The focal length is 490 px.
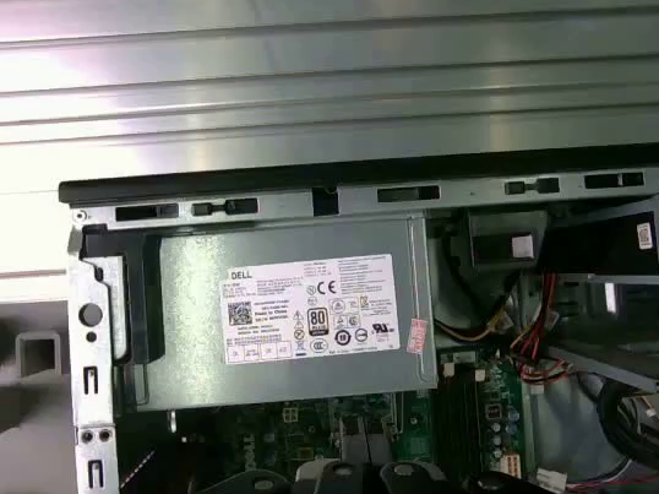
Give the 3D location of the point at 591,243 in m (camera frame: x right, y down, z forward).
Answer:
(0.152, -0.002, 0.279)

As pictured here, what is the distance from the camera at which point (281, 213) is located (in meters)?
0.21

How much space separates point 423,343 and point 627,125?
29.7 cm

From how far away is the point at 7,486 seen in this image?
355mm

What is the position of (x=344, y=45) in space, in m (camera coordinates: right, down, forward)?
(0.012, -0.159, 0.385)

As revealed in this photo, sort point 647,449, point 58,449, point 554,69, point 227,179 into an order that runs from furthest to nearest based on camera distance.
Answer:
point 554,69 > point 58,449 > point 647,449 > point 227,179

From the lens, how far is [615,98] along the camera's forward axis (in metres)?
0.39

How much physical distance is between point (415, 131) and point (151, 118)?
0.681 ft

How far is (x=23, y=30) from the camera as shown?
0.38 meters

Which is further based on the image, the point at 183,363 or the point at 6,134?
the point at 6,134

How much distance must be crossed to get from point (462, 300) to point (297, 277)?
19.1cm

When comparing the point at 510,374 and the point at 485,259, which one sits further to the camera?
the point at 510,374

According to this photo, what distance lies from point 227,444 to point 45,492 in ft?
0.47

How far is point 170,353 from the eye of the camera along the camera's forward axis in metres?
0.21

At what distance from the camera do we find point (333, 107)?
0.38 meters

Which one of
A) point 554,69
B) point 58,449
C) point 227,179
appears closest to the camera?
point 227,179

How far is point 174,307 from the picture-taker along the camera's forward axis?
8.41 inches

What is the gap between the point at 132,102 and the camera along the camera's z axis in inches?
14.96

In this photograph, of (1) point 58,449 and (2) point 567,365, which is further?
(1) point 58,449

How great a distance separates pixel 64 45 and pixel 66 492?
0.34 m

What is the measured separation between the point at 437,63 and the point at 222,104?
0.17m

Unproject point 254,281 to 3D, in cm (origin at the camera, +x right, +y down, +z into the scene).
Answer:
(-3.3, 1.5, 21.5)

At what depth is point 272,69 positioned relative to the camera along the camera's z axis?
38.3cm
